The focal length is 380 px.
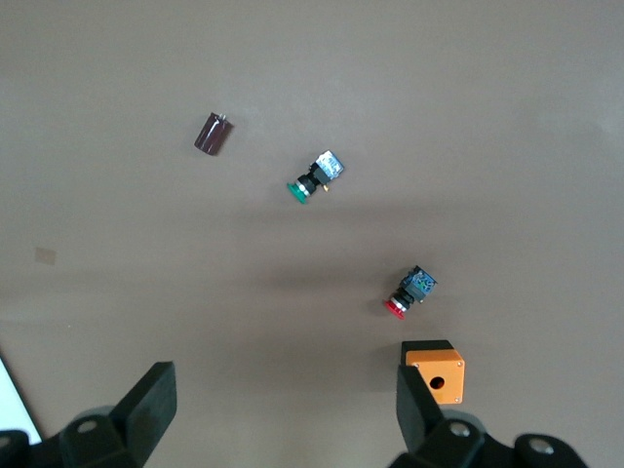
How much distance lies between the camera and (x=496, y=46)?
50.5 cm

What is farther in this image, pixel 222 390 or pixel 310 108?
pixel 222 390

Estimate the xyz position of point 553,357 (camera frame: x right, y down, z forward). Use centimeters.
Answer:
(38.7, 19.7, 60.5)

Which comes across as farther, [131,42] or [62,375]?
[62,375]

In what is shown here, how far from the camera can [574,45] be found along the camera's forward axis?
506 mm

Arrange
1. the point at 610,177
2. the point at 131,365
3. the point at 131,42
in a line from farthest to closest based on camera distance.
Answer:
the point at 131,365
the point at 610,177
the point at 131,42

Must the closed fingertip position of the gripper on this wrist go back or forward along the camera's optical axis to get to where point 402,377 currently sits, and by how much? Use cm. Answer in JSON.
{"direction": "back", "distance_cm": 2.3}

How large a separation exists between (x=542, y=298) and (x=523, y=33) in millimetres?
387

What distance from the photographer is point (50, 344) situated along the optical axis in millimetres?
594

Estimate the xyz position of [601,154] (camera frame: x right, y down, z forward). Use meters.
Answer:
(0.412, -0.117, 0.537)

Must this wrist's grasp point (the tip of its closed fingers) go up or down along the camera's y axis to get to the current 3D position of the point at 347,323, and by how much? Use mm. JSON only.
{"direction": "down", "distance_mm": 77}

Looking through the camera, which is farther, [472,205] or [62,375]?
[62,375]

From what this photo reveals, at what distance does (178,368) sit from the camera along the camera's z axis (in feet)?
1.982

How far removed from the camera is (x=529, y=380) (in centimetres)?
61.3

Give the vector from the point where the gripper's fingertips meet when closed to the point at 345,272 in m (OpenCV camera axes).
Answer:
(0.058, -0.004, 0.408)

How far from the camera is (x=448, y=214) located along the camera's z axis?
1.817ft

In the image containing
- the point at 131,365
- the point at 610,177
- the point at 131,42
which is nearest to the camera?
the point at 131,42

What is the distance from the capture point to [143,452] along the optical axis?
120 mm

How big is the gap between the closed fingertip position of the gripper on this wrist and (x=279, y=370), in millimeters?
472

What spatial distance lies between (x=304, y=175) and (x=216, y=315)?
0.256 m

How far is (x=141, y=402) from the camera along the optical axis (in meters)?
0.120

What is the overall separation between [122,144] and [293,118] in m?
0.245

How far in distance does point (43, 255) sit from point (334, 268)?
1.443 feet

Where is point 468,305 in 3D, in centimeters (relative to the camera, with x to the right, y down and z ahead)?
(24.0, 10.9, 58.5)

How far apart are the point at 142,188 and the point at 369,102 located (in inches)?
13.54

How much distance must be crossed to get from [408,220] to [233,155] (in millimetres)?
269

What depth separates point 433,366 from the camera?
1.767 feet
